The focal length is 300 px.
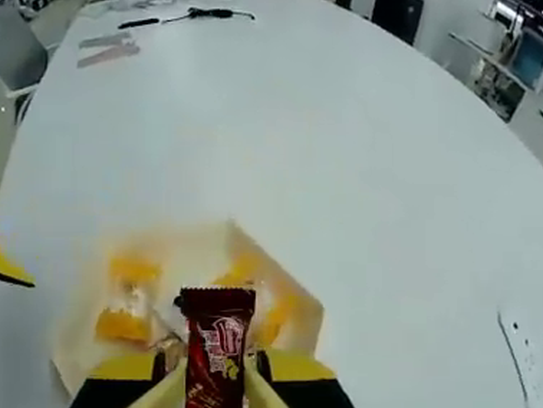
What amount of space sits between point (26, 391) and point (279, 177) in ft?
1.17

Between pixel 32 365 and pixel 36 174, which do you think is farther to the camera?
pixel 36 174

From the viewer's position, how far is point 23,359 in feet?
0.57

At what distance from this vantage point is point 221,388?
10.8 cm

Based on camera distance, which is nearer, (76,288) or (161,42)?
(76,288)

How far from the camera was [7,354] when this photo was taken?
0.17 metres

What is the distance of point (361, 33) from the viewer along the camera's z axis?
908 mm

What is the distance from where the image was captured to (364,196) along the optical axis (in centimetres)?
37.1

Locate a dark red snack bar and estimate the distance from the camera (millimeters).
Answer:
(211, 377), 111 millimeters

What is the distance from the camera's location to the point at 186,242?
26.3 cm

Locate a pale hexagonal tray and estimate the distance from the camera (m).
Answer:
(84,328), 0.202 m

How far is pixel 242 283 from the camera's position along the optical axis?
24.1 centimetres

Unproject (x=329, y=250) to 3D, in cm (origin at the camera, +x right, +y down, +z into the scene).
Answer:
(6.1, 4.8, 31.0)

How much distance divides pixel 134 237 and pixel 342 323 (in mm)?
206

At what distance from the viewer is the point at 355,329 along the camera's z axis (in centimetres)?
25.7

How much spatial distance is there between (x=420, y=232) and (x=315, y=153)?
175mm

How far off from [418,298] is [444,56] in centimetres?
282.1

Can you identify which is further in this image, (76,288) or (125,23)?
(125,23)

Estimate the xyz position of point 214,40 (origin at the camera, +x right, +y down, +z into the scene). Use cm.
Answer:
(-12.2, -40.2, 65.7)
